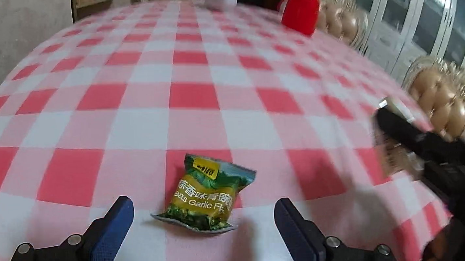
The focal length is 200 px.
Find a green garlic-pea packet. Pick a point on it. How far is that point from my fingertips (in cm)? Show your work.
Where the fingertips would meet: pixel (203, 195), depth ≈ 13.1 cm
Green garlic-pea packet: pixel (206, 196), depth ≈ 12.8 cm
Forward = object depth - fingertip depth = 12.8 - 13.1 = -0.3 cm
Right of the fingertips ≈ 0.2 cm
Down from the fingertips ≈ 0.0 cm
Straight-line distance = √(forward² + right² + down²) = √((-0.3)² + 0.2² + 0.0²) = 0.4 cm
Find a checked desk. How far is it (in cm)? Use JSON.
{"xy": [193, 95], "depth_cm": 23.5}
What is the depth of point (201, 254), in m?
0.116
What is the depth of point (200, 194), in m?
0.129
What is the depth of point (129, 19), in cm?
50.9
